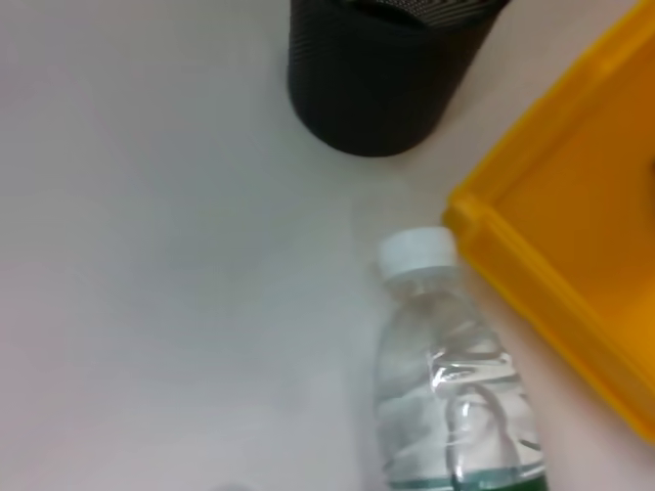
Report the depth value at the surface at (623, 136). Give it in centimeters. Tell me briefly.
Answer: The surface at (623, 136) is at a depth of 31.0 cm.
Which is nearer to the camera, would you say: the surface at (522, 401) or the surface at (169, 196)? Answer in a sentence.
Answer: Measured from the camera, the closer of the surface at (522, 401) and the surface at (169, 196) is the surface at (522, 401).
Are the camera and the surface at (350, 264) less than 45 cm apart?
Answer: yep
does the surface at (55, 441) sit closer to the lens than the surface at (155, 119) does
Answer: yep
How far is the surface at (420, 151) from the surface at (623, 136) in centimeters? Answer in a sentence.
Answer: The surface at (420, 151) and the surface at (623, 136) are 10.3 cm apart.
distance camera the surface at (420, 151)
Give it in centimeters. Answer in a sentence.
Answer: The surface at (420, 151) lies at roughly 29.9 cm from the camera.
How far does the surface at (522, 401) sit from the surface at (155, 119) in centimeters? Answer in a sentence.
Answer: The vector from the surface at (155, 119) to the surface at (522, 401) has a length of 20.1 cm.
